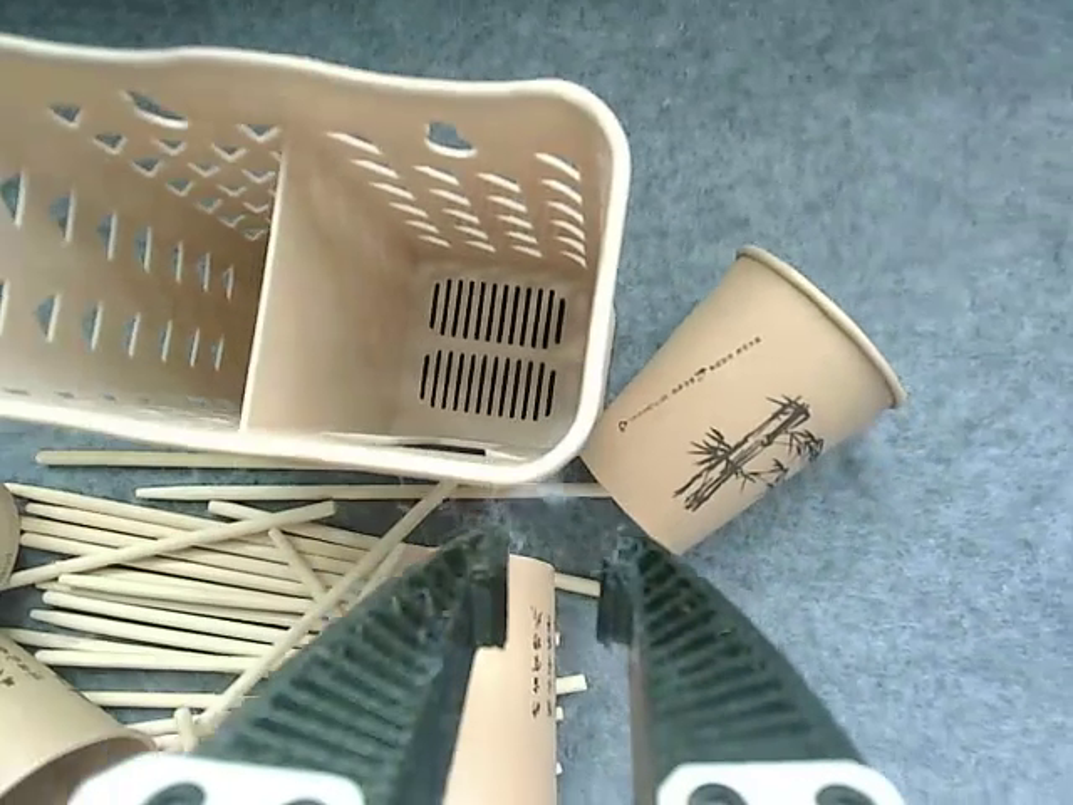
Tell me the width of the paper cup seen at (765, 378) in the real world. It measures about 5.8 centimetres.
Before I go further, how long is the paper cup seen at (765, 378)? 9.1 centimetres or so.
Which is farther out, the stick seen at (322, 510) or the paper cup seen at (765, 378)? The stick sits farther back.
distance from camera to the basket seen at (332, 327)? About 22.1 centimetres from the camera.
